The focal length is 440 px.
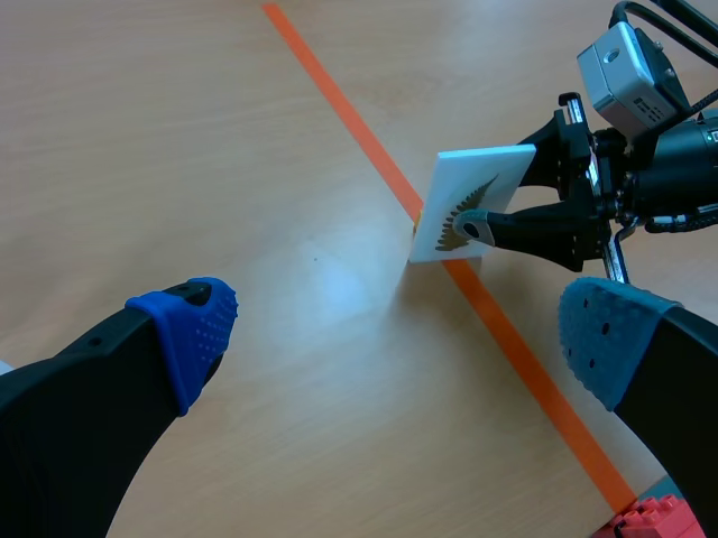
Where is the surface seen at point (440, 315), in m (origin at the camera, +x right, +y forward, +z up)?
(0.056, 0.319, -0.027)

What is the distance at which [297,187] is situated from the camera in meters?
0.36

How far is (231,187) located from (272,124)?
0.08 m

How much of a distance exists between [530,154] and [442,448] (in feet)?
0.61

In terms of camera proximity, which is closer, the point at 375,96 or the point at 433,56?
the point at 375,96

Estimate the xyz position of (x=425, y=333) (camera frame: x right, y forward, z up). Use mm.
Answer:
(44, 310, -39)

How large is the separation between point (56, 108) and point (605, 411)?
1.600 feet

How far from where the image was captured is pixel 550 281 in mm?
351

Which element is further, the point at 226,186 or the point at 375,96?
the point at 375,96

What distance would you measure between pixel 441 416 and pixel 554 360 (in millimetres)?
98

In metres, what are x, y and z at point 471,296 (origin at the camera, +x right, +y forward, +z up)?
(0.082, 0.331, -0.014)

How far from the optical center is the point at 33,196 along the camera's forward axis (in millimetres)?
319

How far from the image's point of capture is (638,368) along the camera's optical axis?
0.09 m

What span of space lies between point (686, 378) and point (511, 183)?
0.22 metres

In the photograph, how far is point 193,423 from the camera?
258 millimetres

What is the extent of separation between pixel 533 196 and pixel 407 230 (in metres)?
0.13

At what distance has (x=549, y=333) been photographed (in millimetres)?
325

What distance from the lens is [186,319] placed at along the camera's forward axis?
0.09 metres

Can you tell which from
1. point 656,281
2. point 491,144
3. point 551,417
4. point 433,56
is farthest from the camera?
point 433,56

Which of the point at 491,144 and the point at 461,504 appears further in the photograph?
the point at 491,144

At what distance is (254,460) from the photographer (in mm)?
253

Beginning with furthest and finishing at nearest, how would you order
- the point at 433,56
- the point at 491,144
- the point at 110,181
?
the point at 433,56 → the point at 491,144 → the point at 110,181

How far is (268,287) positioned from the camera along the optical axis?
1.018ft
